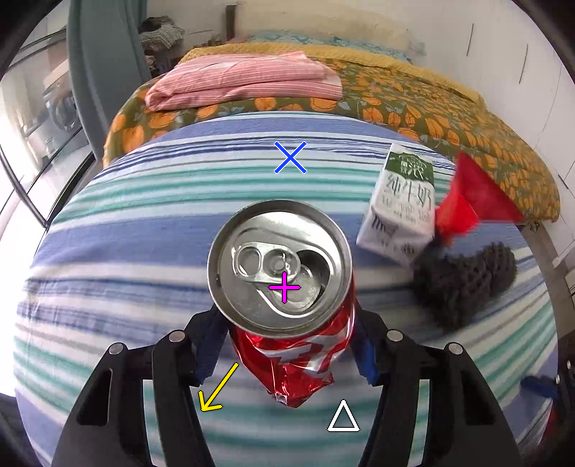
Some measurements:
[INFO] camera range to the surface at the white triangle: 4 inches
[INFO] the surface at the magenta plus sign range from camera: 3 inches
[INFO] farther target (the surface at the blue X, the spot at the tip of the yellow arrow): the surface at the blue X
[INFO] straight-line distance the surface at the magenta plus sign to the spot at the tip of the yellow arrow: 4 inches
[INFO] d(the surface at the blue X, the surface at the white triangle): 9 inches
